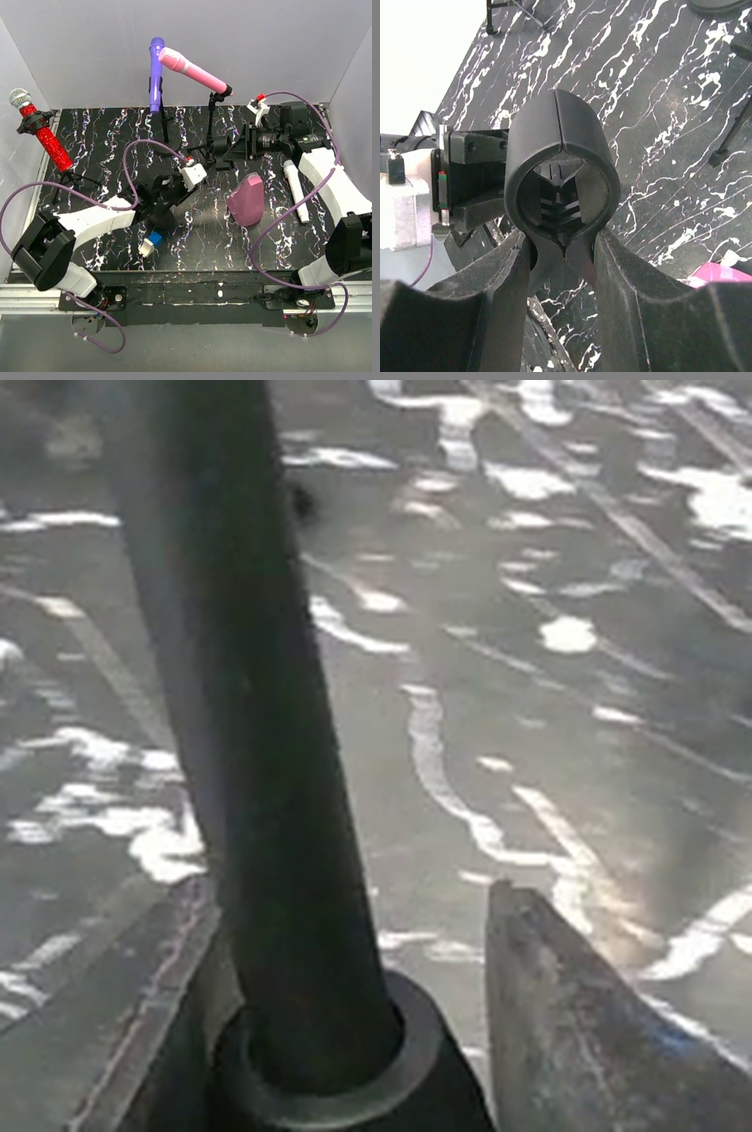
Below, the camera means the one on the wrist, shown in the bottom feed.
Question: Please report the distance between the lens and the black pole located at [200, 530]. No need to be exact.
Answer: It's about 9 cm away.

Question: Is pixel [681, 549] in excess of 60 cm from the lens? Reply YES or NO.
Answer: NO

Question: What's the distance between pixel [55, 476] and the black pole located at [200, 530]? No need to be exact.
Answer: Around 22 cm, point to point.

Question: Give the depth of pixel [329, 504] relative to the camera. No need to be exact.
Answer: Pixel [329, 504] sits about 29 cm away.

